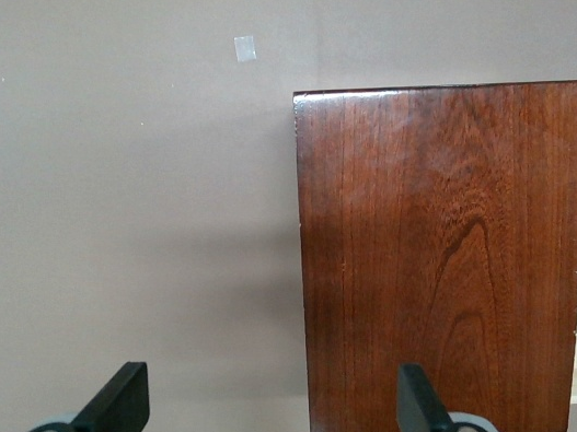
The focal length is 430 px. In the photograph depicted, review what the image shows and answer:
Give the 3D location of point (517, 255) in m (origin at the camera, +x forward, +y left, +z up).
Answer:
(0.375, -0.206, -0.035)

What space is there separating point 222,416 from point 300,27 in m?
0.566

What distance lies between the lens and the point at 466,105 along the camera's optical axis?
0.351 meters

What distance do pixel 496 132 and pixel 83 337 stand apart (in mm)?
599

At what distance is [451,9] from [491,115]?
255mm

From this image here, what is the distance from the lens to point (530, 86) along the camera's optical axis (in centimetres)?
34.8

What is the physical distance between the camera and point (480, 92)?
35.0 cm

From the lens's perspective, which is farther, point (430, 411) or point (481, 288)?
point (481, 288)

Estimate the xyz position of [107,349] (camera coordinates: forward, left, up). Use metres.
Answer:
(0.625, 0.264, -0.196)

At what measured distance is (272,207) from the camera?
0.582m

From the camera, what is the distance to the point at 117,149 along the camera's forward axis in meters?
0.570

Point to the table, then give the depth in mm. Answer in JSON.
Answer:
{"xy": [245, 48], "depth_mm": 543}

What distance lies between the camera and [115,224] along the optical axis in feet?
1.935

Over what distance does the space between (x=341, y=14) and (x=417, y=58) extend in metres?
0.113

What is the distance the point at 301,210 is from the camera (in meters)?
0.370

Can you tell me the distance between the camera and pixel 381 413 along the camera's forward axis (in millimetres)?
407

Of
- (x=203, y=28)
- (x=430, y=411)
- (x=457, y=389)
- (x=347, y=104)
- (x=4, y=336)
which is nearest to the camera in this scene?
(x=430, y=411)

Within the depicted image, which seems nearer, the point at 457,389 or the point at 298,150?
the point at 298,150
